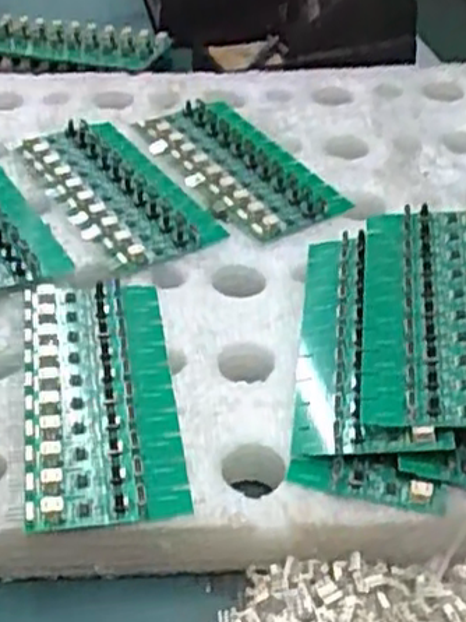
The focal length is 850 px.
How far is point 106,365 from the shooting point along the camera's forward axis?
36.9cm

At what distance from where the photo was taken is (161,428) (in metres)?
0.346

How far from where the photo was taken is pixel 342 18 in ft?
2.207

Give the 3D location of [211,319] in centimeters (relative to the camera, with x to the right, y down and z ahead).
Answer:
(-1.0, 0.5, 40.6)

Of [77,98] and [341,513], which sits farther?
[77,98]

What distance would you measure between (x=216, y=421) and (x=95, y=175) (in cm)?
19.8

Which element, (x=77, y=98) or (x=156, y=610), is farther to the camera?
(x=77, y=98)

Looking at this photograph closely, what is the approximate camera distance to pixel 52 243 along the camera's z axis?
0.430m

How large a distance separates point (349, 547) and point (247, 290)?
14.8 cm

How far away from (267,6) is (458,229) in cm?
43.4

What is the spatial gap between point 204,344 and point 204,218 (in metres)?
0.097

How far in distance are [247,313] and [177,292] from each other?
1.48 inches

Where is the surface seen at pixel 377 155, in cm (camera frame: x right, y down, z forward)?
(8.6, -9.0, 52.5)

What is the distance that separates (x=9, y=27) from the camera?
670mm

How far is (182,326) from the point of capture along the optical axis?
0.400 m

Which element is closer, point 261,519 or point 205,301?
point 261,519

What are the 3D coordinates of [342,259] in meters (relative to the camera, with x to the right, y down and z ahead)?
(0.053, -0.024, 0.419)

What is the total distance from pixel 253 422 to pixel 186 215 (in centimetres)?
14.7

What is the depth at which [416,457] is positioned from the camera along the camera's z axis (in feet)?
1.064

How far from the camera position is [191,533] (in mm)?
313

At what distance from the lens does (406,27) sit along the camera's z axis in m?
0.666

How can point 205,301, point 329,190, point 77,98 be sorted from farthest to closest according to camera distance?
point 77,98, point 329,190, point 205,301

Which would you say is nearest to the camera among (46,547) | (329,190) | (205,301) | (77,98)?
(46,547)
